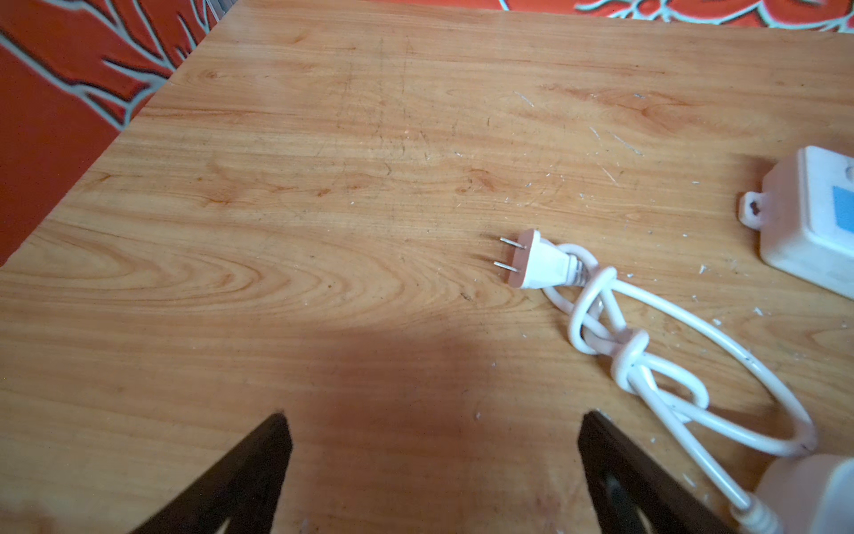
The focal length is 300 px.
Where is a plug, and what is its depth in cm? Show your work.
Position in the image: (544, 268)
Edge pixels: (537, 230), (539, 288)
Apparent span = √((539 − 537)² + (288 − 230)²) = 58 px
True span ≈ 2.9 cm
Distance = focal length × true span / apparent span = 300 × 2.9 / 58 = 15.0 cm
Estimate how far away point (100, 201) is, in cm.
20.9
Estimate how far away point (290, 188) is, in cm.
21.5
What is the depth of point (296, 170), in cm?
22.3
